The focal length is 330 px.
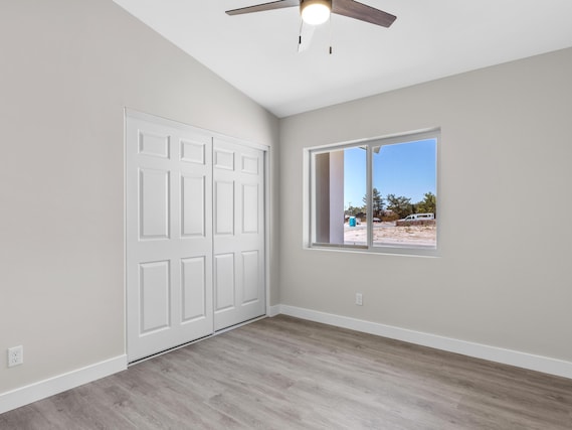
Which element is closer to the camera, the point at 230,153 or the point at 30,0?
the point at 30,0

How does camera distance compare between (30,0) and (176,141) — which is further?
(176,141)

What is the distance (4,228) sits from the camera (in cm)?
205

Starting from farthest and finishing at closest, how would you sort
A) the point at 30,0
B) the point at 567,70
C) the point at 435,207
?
1. the point at 435,207
2. the point at 567,70
3. the point at 30,0

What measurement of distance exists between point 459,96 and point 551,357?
2.24 meters

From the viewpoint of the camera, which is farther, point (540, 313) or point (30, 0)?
point (540, 313)

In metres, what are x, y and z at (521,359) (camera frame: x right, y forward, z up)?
(1.88, 2.76, -1.15)

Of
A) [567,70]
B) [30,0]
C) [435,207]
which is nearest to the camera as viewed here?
[30,0]

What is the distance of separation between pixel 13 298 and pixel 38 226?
0.48m

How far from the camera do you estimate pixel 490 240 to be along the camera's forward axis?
9.52 ft

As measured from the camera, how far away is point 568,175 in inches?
103

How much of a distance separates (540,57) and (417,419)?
281 centimetres

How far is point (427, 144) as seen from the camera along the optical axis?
3333 mm

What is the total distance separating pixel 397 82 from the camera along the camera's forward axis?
128 inches

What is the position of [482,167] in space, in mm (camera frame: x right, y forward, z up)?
(1677, 2934, 405)

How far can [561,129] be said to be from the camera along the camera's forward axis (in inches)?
103

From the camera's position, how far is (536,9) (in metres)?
2.26

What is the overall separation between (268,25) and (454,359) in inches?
125

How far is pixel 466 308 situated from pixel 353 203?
1523mm

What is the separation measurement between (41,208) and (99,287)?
0.70 metres

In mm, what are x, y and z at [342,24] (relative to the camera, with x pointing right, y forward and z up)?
(425, 2557, 1443)

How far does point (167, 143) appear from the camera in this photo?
302 cm

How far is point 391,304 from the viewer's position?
3.40m
